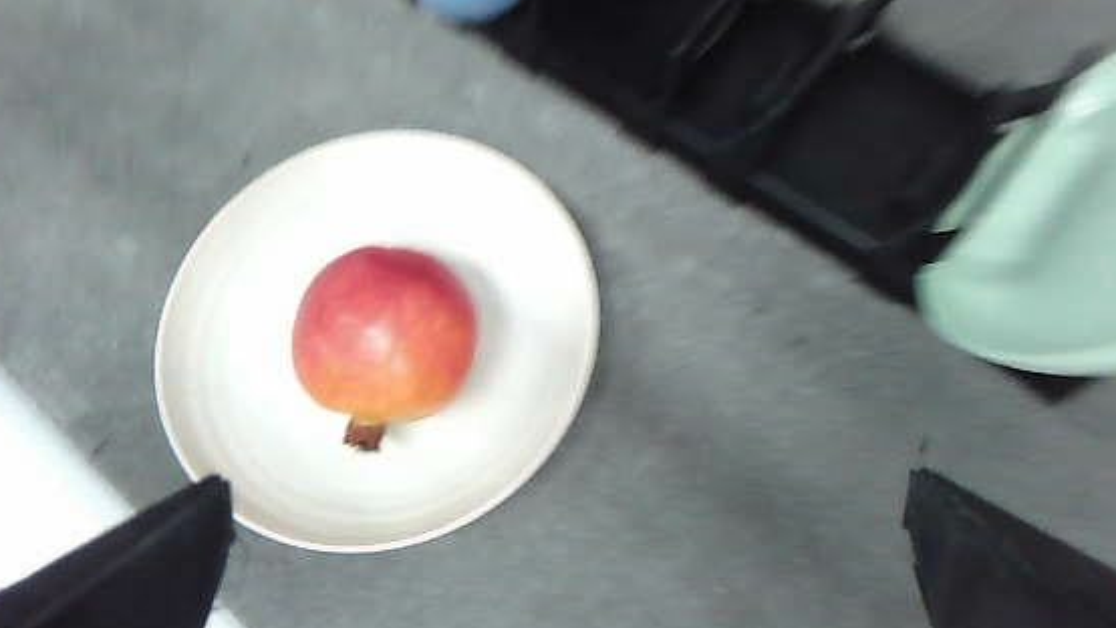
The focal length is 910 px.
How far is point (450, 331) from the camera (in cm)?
37.6
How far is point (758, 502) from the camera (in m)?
0.400
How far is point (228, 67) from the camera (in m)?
0.507
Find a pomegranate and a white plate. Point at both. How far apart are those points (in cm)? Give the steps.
Pomegranate: at (383, 333), depth ≈ 36.2 cm
White plate: at (442, 196), depth ≈ 45.7 cm
Difference in the image plane ≈ 6.5 cm
Depth difference = 45.7 − 36.2 = 9.5 cm
Total distance = √(difference in the image plane² + depth difference²) = √(6.5² + 9.5²) = 11.5 cm
